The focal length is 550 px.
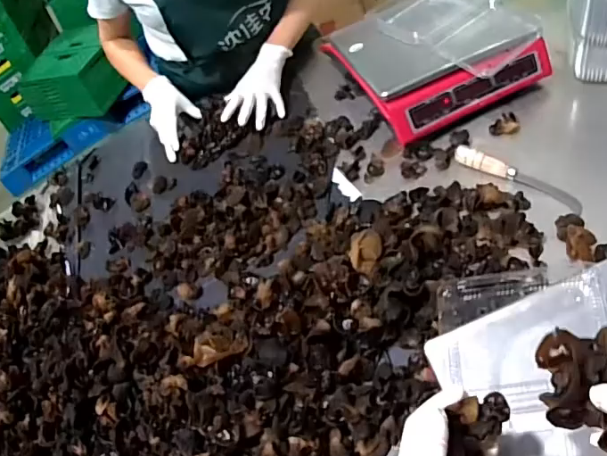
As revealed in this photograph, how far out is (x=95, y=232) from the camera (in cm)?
101.0

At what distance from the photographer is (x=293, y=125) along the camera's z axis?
96.5 centimetres

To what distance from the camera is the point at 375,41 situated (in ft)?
2.87

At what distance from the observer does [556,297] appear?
0.52 m

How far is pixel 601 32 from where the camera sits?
0.75 metres

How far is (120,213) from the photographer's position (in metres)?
1.00

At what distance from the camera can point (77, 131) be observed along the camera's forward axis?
2520 mm

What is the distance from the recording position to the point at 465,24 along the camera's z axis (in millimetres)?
834

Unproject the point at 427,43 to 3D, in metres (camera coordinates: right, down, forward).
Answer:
(0.179, -0.291, 0.816)

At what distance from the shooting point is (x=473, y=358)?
0.51m
